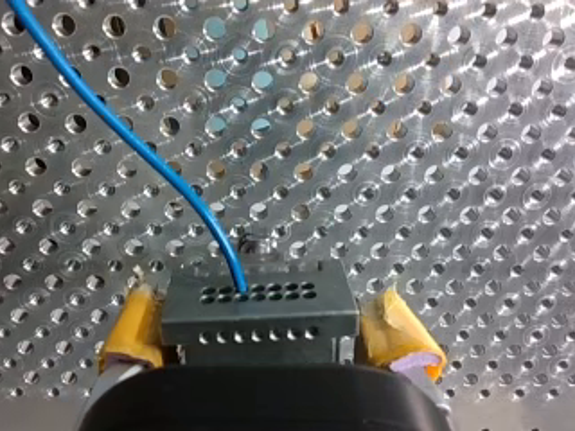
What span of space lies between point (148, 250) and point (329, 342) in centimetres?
16.2

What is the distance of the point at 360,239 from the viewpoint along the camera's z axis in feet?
0.874

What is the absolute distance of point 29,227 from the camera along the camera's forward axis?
0.823ft

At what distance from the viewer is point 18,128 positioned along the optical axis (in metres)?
0.232

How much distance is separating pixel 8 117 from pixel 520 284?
0.844 ft

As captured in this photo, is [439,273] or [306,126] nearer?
[306,126]

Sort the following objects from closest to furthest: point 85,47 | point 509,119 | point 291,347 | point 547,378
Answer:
point 291,347, point 85,47, point 509,119, point 547,378

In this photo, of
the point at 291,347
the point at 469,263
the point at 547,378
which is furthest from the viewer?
the point at 547,378

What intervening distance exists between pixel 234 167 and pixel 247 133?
0.017m

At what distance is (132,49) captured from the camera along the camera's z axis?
0.222 meters

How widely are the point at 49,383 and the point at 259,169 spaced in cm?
16.8

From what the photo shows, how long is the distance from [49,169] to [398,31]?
162 millimetres

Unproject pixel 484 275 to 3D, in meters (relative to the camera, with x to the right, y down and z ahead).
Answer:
(0.099, 0.031, 0.280)

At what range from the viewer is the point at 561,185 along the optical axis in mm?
263

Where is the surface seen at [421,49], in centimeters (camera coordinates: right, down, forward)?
(5.6, -6.9, 23.2)

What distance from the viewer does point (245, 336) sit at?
11.6 centimetres

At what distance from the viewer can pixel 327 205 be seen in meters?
0.258

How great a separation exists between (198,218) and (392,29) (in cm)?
11.8

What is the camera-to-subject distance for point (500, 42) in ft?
0.768

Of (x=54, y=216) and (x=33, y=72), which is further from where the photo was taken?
(x=54, y=216)

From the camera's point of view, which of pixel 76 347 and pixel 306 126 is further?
pixel 76 347

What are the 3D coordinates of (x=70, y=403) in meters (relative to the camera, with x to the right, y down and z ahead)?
(-0.121, 0.105, 0.295)

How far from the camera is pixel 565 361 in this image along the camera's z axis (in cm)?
30.9
